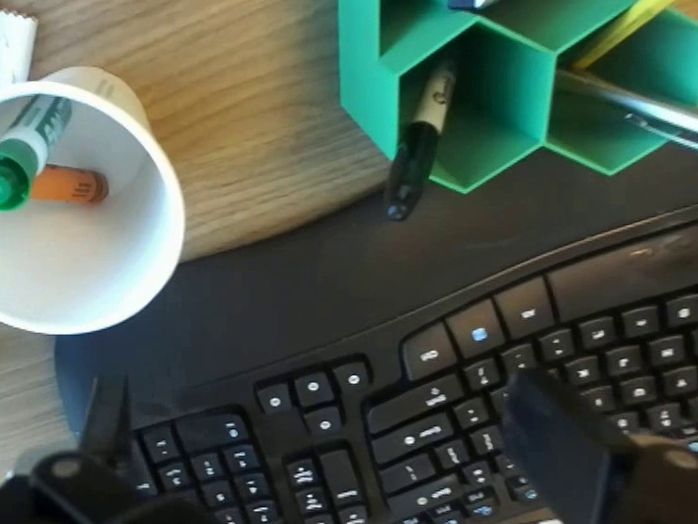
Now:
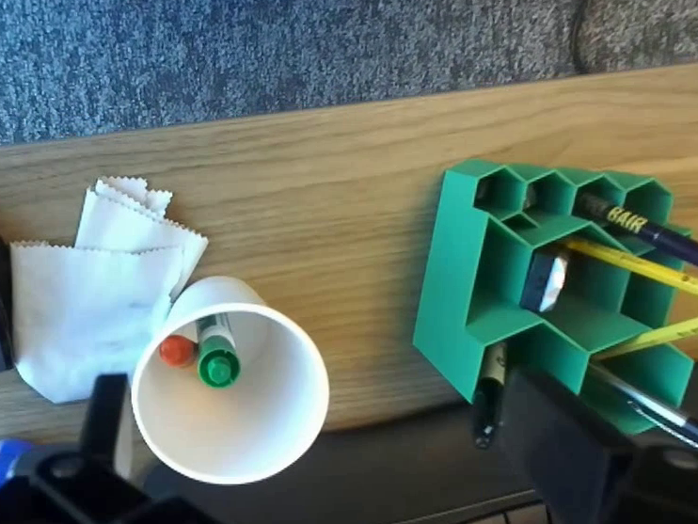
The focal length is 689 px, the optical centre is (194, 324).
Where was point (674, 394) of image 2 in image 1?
[692, 88]
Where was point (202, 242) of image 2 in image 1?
[28, 25]
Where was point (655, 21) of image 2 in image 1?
out of view
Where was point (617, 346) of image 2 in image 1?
[599, 35]
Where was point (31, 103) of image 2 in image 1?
out of view
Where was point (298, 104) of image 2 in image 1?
out of view
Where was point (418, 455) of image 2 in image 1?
[371, 249]
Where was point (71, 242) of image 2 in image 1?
out of view
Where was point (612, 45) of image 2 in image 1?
out of view
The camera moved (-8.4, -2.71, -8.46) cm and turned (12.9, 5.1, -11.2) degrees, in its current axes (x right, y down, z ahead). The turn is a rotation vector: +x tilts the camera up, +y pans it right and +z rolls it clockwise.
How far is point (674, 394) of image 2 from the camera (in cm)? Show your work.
In image 1: (692, 88)
Lens distortion: small
Corrected for the turn = (692, 88) rotated by (-12.9, -5.1, 11.2) degrees = (608, 344)
Disparity in x = 608 - 674 = -66 px
Pixels from centre = 608 - 194 = 414 px
Depth = (focal length * move right - pixels from centre * move ahead) / disparity = (689 * (-8.4) - 414 * (-8.46)) / (-66) = (-5787.6 - (-3502.44)) / (-66) = -2285.16 / (-66) = 34.6 cm
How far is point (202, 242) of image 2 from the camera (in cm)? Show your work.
In image 1: (28, 25)
Lens distortion: small
Corrected for the turn = (28, 25) rotated by (-12.9, -5.1, 11.2) degrees = (20, 160)
Disparity in x = 20 - 202 = -182 px
Pixels from centre = 20 - 194 = -174 px
Depth = (focal length * move right - pixels from centre * move ahead) / disparity = (689 * (-8.4) - (-174) * (-8.46)) / (-182) = (-5787.6 - 1472.04) / (-182) = -7259.64 / (-182) = 39.9 cm
